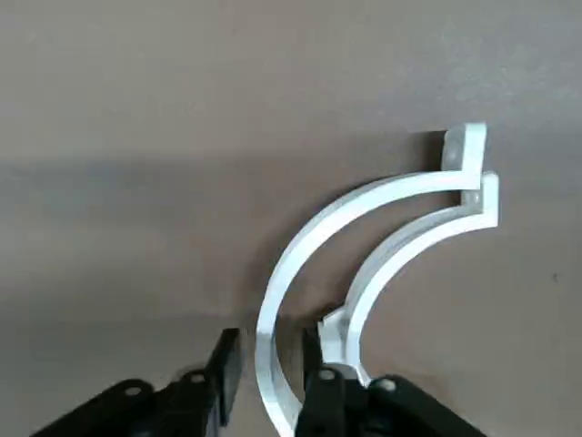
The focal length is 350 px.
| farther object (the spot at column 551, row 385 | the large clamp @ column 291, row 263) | The spot at column 551, row 385 |
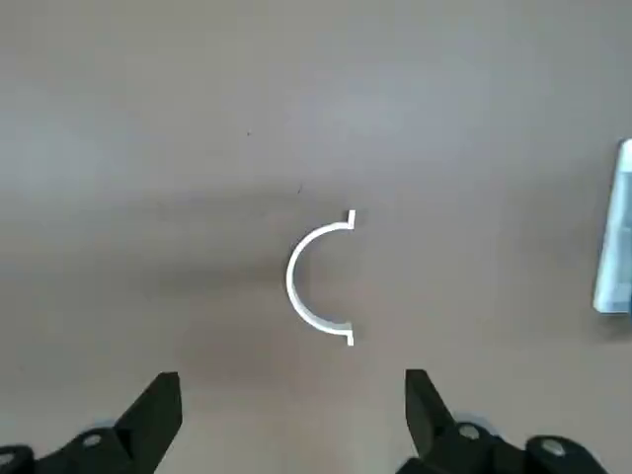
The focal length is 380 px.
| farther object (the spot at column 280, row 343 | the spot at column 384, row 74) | The spot at column 280, row 343 |
